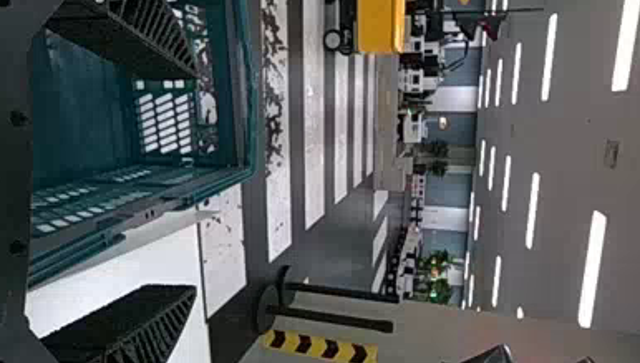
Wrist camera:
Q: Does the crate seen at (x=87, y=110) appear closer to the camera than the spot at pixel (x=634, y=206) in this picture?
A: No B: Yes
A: B: Yes
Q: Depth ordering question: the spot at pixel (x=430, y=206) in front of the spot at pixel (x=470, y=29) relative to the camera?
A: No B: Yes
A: A: No
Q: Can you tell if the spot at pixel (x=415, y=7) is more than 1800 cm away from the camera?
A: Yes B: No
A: B: No
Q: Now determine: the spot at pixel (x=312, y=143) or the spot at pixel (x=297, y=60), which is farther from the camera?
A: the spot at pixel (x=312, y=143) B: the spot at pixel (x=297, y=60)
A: A: the spot at pixel (x=312, y=143)
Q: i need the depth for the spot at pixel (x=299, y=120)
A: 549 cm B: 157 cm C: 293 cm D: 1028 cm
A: C: 293 cm
